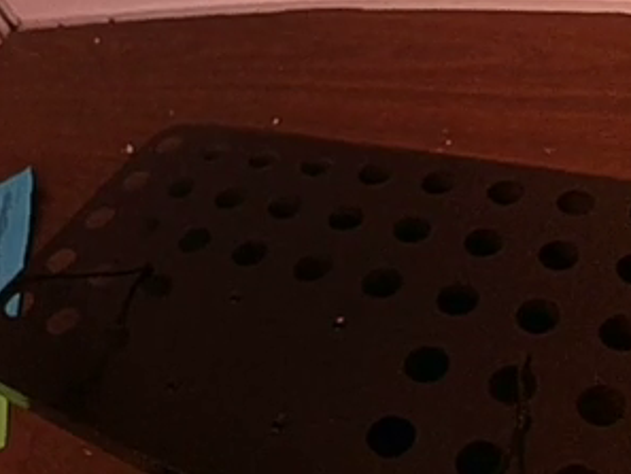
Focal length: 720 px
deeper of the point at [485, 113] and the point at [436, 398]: the point at [485, 113]
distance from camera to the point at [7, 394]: 38.9 cm
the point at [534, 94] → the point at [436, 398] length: 24.4 cm
